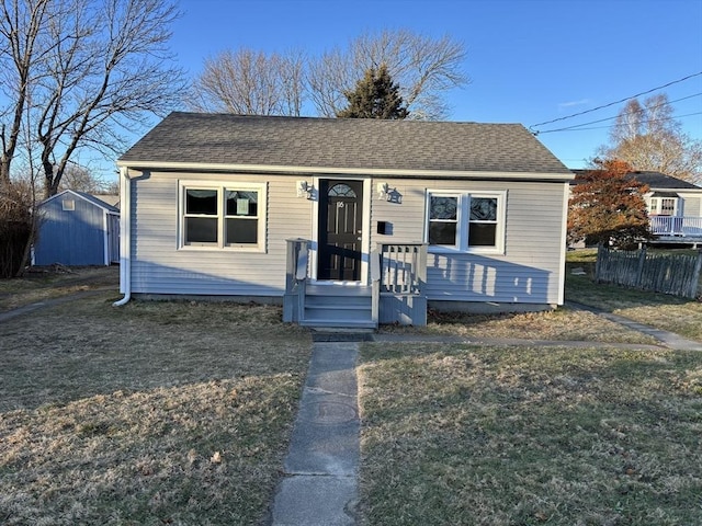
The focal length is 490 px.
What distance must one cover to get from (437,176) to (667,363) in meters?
5.04

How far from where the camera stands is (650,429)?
12.8 ft

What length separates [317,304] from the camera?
8.45m

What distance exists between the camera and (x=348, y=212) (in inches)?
383

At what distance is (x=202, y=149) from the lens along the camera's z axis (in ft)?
32.1

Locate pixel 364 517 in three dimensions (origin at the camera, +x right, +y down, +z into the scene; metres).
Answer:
(0.07, 1.39, 2.68)

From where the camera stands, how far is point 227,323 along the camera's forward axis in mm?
8242

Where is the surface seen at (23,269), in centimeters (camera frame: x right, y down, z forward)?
(-1007, 19, 1512)

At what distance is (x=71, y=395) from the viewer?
14.7ft

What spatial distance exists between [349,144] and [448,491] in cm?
860

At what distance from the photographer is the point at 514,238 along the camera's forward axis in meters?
9.63

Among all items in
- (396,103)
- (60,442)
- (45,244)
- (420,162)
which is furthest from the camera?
(396,103)

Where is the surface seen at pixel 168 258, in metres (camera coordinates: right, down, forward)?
(-3.56, -0.10, 9.59)

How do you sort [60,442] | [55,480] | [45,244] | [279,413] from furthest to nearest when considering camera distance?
[45,244] → [279,413] → [60,442] → [55,480]

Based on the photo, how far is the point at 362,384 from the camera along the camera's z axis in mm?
5027

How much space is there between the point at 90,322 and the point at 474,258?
698 centimetres

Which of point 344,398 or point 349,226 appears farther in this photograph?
point 349,226

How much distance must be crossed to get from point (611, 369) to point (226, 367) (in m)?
4.37

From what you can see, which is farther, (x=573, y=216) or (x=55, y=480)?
(x=573, y=216)

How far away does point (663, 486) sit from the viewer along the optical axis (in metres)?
3.00

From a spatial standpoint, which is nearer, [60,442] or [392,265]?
[60,442]

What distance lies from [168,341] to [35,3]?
1927cm

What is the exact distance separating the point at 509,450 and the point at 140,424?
275 cm
